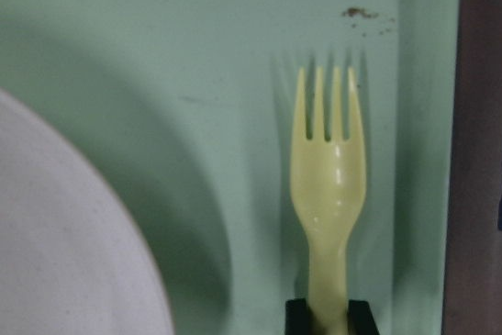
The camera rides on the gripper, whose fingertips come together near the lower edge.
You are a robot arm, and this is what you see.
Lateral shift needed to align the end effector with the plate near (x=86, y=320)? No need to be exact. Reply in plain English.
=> Laterally, the plate near (x=86, y=320) lies away from the gripper tips by 3 in left.
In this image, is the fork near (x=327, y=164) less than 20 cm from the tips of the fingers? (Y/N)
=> Y.
